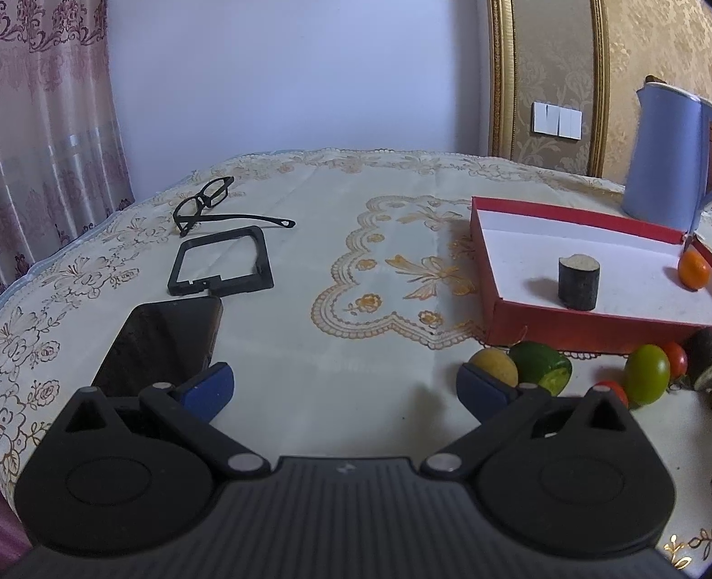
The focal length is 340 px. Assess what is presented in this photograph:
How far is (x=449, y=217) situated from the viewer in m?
0.365

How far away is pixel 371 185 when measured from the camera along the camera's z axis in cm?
47.3

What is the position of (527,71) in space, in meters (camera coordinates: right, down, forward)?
(0.477, -0.592, 0.697)

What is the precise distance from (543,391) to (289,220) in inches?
12.23

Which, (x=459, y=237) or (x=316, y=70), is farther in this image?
(x=316, y=70)

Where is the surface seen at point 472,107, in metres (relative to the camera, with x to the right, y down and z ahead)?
(0.348, -0.533, 0.852)

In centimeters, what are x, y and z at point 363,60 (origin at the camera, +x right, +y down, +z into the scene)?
(2.6, -64.3, 79.7)

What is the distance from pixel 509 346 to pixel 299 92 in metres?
0.929

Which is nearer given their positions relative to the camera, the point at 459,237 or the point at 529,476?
the point at 529,476

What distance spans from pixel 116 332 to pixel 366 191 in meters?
0.351

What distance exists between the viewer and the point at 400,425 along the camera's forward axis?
15.6 centimetres

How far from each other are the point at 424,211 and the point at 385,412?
27.5 cm

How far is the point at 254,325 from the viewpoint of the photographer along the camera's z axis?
22.3 cm

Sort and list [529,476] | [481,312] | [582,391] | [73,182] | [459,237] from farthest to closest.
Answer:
[73,182] → [459,237] → [481,312] → [582,391] → [529,476]

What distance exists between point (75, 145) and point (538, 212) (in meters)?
1.240

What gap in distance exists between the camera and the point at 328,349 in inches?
7.96

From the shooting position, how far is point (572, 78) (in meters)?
0.683

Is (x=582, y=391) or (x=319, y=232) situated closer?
(x=582, y=391)

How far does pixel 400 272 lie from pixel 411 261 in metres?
0.021

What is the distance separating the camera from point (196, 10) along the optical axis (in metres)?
0.684

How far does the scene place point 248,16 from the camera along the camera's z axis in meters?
0.714

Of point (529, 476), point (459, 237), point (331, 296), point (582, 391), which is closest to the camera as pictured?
point (529, 476)

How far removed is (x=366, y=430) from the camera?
154 mm
